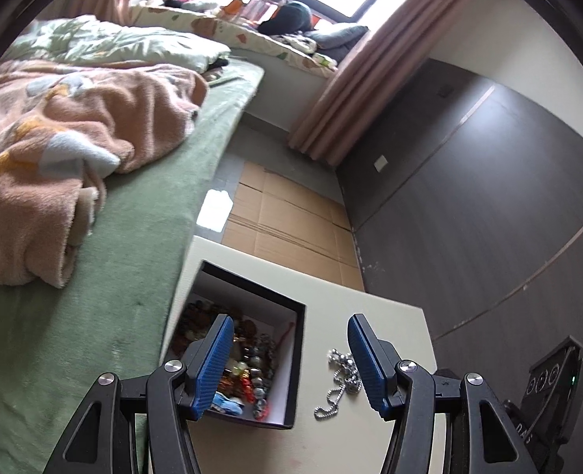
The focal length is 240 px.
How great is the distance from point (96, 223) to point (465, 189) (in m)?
1.067

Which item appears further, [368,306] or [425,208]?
[425,208]

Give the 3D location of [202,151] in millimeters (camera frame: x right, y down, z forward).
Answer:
(-160, -159, 403)

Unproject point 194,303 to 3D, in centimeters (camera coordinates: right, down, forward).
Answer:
(-8.7, 5.9, 19.9)

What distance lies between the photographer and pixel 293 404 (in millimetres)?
151

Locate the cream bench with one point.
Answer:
(366, 313)

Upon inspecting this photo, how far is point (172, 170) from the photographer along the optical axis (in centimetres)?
32.5

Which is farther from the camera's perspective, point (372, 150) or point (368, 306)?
point (372, 150)

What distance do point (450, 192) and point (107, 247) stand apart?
1.067 m

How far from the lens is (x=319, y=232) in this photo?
1.209 meters

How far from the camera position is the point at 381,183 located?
1.276 metres

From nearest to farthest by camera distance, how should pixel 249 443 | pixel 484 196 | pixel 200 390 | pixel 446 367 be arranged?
pixel 200 390, pixel 249 443, pixel 446 367, pixel 484 196

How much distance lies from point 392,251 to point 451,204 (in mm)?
348

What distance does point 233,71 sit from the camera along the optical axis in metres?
0.848

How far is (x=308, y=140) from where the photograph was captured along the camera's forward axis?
1.529 meters

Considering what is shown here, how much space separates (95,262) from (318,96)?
5.135 ft

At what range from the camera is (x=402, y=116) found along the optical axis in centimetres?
126.6

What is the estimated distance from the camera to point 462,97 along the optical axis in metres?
0.843
